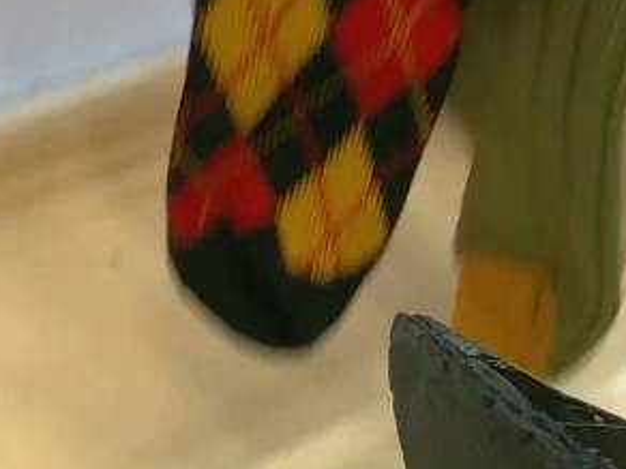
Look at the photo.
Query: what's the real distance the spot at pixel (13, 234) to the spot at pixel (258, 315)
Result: 212 mm.
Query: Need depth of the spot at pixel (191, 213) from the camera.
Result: 280 mm.
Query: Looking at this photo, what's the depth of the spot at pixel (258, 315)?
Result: 289 mm.
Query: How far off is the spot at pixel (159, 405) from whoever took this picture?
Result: 391 mm.
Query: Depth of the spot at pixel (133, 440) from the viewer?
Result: 377 mm.
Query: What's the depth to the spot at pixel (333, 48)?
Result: 230 mm.
